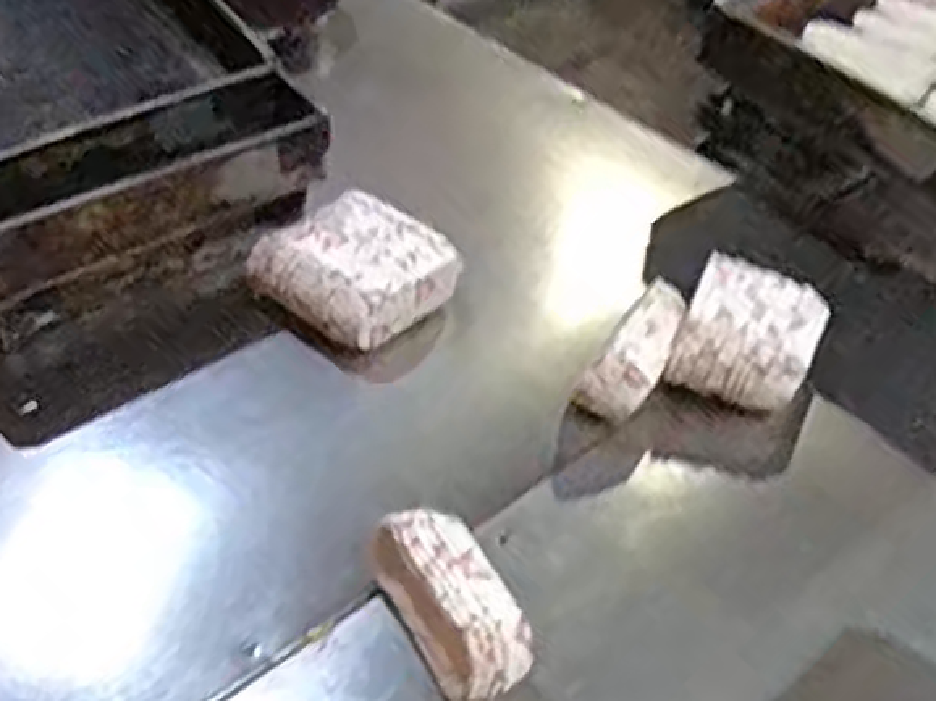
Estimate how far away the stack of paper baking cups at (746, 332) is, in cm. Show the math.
Endpoints: (773, 270), (723, 403)
Real size ≈ 13.1 cm
Size in pixels = sqrt((773 - 723)^2 + (403 - 270)^2) = 142 px
Focal length ≈ 1070 px
Depth = focal length * real size / size in pixels = 1070 * 13.1 / 142 = 98.7 cm
